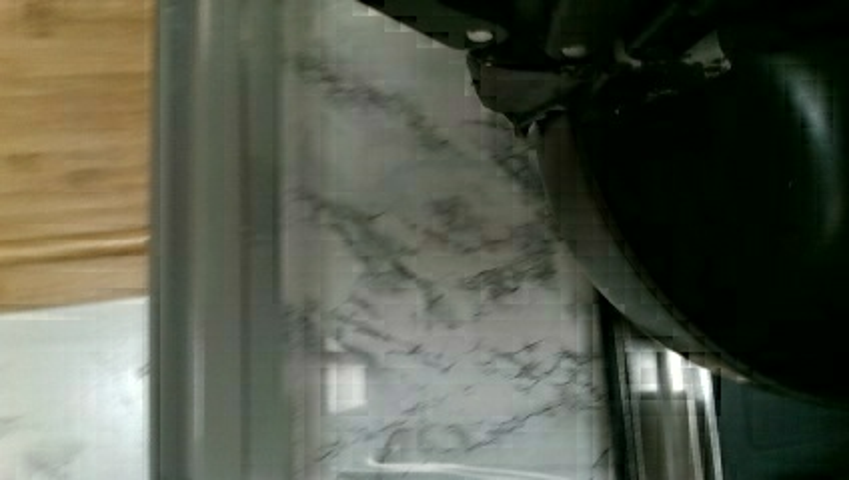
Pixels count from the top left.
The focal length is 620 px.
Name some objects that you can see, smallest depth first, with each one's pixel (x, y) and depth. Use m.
1. wooden cutting board: [75, 75]; 0.230 m
2. black stovetop: [763, 435]; 0.260 m

